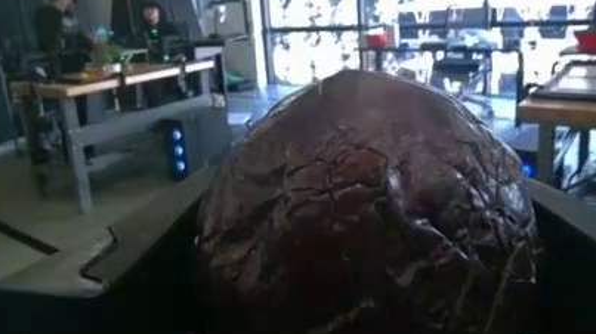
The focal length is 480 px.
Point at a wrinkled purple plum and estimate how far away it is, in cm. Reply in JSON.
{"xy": [368, 249], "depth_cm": 6.4}
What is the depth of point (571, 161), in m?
2.478
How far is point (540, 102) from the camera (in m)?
1.732
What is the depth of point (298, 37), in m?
5.471
